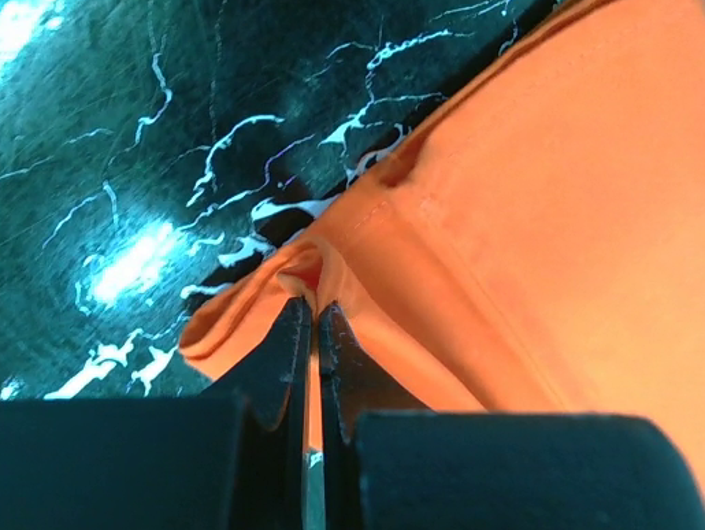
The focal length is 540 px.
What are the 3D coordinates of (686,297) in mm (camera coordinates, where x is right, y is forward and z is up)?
(148, 243, -14)

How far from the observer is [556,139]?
0.186 m

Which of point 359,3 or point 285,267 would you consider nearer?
point 359,3

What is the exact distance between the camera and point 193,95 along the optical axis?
151 mm

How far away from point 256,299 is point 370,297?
0.128ft

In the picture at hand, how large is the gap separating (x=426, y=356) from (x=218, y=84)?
118 mm

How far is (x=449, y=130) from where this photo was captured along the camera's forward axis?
17.2 cm

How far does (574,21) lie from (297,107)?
89 millimetres

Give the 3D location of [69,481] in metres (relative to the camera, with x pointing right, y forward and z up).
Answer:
(-0.016, 0.030, -0.012)

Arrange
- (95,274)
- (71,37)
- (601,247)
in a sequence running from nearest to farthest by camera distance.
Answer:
(71,37), (95,274), (601,247)

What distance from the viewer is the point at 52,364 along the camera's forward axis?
0.180m

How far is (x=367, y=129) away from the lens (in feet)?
0.559

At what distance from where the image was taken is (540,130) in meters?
0.182

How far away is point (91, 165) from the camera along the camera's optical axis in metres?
0.153

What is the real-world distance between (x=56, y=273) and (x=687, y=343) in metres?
0.271

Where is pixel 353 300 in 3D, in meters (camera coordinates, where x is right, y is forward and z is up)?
(0.000, 0.172, -0.011)

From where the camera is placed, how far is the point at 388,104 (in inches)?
6.62

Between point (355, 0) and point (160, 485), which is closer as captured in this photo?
point (160, 485)

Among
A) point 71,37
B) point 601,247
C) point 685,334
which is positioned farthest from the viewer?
point 685,334

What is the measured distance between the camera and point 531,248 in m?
0.206

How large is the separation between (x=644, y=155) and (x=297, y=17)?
5.34 inches

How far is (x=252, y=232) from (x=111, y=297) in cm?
5.2

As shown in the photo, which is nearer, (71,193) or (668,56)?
(71,193)
